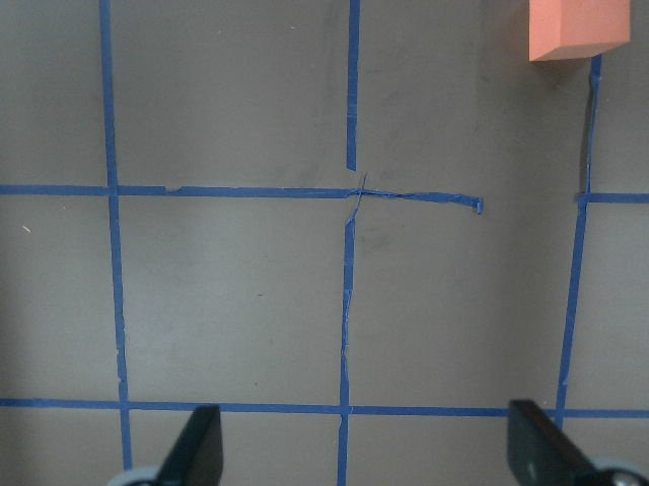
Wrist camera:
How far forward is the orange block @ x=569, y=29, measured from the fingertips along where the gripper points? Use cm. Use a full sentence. The approach-axis offset between the TCP and the orange block @ x=569, y=29 is 25.8 centimetres.
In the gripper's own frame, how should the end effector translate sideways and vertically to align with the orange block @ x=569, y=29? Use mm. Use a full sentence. It's 194 millimetres to the right and 218 millimetres up in the gripper's frame.
